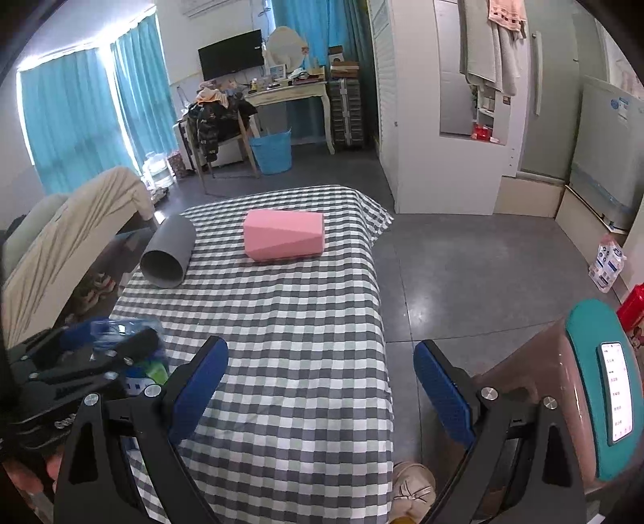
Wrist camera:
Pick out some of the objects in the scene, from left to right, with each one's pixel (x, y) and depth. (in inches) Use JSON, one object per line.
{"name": "gray cylinder", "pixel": [164, 263], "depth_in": 13.3}
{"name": "wooden chair", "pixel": [243, 136], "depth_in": 65.3}
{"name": "pink box", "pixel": [269, 234], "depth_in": 11.6}
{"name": "blue trash bin", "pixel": [272, 154], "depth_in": 71.1}
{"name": "gray suitcase", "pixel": [347, 126], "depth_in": 77.2}

